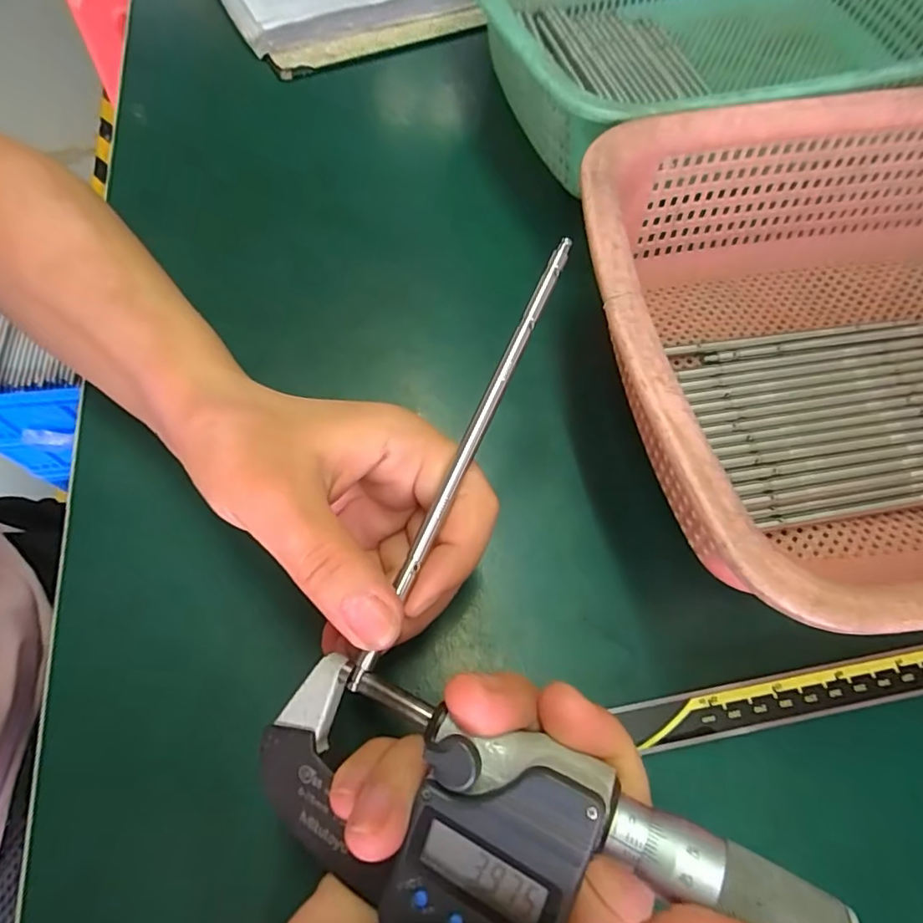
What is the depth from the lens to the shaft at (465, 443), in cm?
17.4
